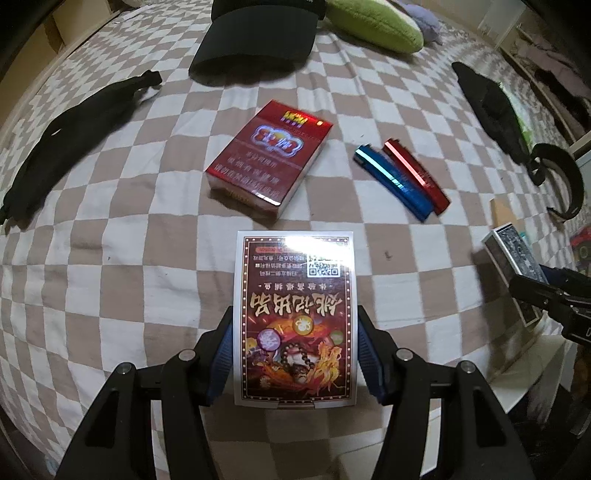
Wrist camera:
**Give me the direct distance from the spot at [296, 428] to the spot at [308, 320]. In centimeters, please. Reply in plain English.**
The spot at [296, 428] and the spot at [308, 320] sit about 6.7 centimeters from each other.

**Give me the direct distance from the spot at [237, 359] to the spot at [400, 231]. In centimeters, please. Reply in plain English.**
The spot at [237, 359] and the spot at [400, 231] sit about 11.9 centimeters from each other.

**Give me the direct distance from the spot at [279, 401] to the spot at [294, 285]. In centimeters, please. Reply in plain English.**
The spot at [279, 401] and the spot at [294, 285] sit about 5.4 centimeters from each other.

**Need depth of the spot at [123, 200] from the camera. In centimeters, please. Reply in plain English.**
The estimated depth of the spot at [123, 200] from the camera is 11.1 centimeters.

